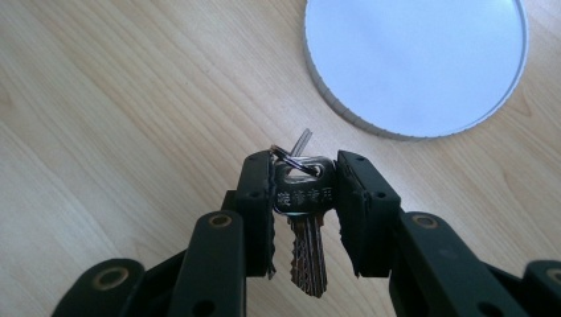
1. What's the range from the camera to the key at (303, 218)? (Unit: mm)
approximately 87 millimetres
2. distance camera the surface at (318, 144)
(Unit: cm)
approximately 21.5 centimetres
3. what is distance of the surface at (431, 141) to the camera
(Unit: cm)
approximately 21.8 centimetres
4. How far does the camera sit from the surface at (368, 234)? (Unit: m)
approximately 0.073 metres
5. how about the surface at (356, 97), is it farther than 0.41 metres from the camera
no
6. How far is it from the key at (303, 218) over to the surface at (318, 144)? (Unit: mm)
approximately 133 millimetres
